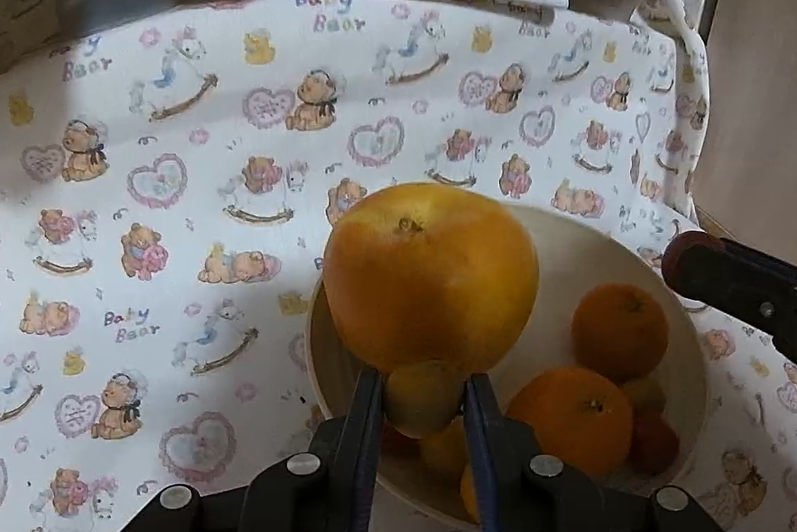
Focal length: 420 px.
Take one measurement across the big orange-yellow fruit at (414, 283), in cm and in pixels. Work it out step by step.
Real size ≈ 7.9 cm
Opposite edges: (324, 287), (537, 279)
Size in the image = sqrt((537 - 324)^2 + (287 - 279)^2) = 213 px
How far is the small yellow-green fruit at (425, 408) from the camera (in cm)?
11.9
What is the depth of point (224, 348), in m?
0.192
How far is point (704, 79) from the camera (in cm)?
30.2
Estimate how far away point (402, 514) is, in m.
0.144
